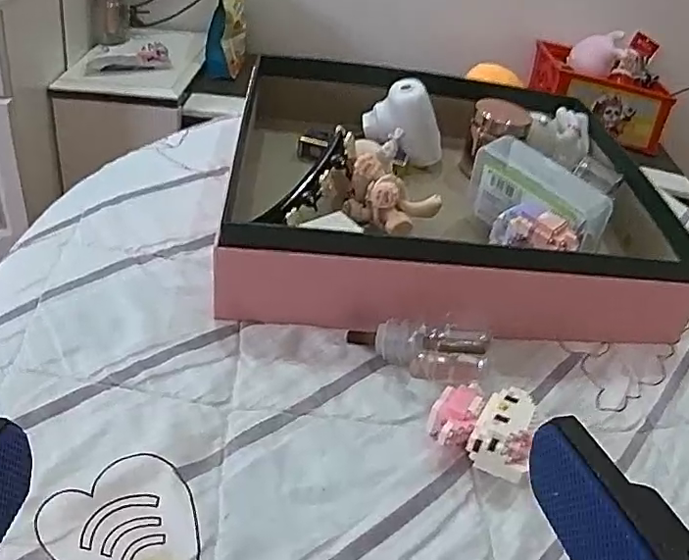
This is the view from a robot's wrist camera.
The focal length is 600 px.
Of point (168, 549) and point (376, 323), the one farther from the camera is point (376, 323).
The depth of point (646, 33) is 135 cm.
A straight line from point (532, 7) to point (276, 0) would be 64 cm long.
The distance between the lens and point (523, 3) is 133 cm.
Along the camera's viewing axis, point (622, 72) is 131 cm out.
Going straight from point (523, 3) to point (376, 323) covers 131 cm.
